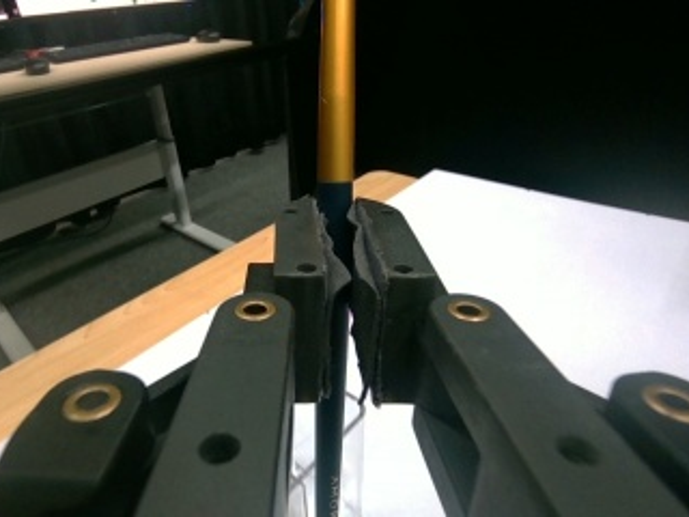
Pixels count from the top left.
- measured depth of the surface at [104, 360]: 37cm.
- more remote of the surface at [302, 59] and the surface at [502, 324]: The surface at [302, 59].
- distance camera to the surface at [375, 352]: 9cm.
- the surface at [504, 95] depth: 93cm.
